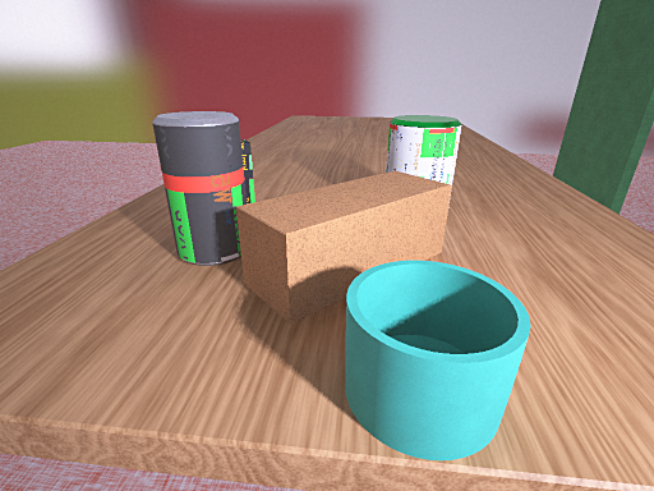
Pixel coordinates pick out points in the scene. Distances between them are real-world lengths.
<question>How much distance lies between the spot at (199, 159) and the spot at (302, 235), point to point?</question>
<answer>11.2 cm</answer>
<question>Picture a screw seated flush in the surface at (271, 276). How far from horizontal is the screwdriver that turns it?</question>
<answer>0 deg</answer>
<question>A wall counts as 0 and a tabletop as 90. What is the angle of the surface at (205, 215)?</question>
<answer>0 deg</answer>
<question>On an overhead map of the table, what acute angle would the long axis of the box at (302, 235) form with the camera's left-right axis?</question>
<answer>39 deg</answer>
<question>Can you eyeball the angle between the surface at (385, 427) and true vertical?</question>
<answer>2 deg</answer>
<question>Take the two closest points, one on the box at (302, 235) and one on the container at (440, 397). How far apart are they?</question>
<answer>4.9 cm</answer>
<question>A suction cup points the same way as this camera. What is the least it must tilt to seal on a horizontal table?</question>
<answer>65 deg</answer>
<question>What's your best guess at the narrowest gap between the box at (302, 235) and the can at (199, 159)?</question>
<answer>3.9 cm</answer>
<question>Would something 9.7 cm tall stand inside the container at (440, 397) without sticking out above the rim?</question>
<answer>No</answer>
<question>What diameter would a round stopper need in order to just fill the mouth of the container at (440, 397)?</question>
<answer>7.2 cm</answer>
